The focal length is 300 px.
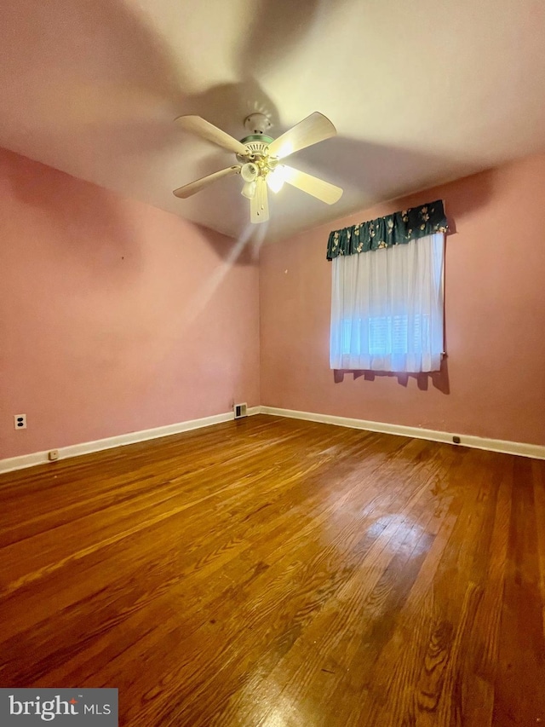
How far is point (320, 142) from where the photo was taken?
2.12 meters

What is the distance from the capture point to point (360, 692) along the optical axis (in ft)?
2.41

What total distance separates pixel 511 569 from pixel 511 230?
2442mm

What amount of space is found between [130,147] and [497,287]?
118 inches

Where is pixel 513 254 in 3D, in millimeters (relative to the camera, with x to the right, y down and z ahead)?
(1920, -867, 2416)

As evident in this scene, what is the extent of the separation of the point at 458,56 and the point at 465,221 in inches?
53.4

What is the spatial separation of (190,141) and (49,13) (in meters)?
0.84

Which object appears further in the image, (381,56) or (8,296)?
(8,296)

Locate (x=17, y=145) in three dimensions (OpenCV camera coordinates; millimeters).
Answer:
(-1772, -1515, 2111)

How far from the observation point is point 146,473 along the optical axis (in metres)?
2.13

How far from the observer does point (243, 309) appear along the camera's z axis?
13.0ft

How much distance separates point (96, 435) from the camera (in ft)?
8.73

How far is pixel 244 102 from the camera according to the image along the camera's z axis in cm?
175

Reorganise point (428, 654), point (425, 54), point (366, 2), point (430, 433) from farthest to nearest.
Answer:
point (430, 433) > point (425, 54) > point (366, 2) > point (428, 654)

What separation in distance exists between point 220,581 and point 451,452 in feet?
7.02

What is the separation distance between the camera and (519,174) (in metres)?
2.37

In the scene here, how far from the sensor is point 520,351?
94.3 inches

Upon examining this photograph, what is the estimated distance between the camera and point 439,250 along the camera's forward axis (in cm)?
271

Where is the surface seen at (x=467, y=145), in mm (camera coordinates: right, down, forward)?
(1385, -1551, 2162)

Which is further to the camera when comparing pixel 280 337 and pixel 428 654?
pixel 280 337

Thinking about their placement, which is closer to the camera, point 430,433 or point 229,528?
point 229,528

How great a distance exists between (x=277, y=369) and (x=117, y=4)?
325cm

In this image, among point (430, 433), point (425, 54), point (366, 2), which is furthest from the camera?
point (430, 433)
